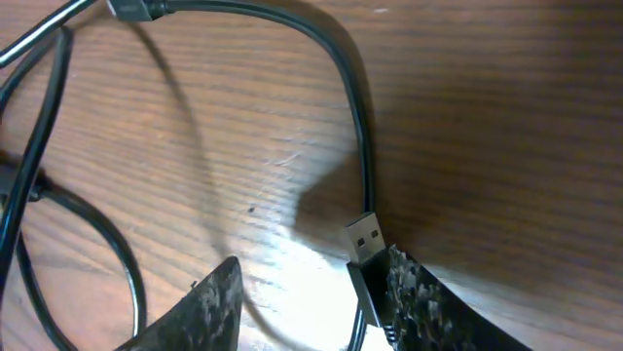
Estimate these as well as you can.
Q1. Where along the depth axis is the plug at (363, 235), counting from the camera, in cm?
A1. ~10.2 cm

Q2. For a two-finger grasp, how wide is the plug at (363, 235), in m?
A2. ~0.013 m

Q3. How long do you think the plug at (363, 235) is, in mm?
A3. ~37 mm

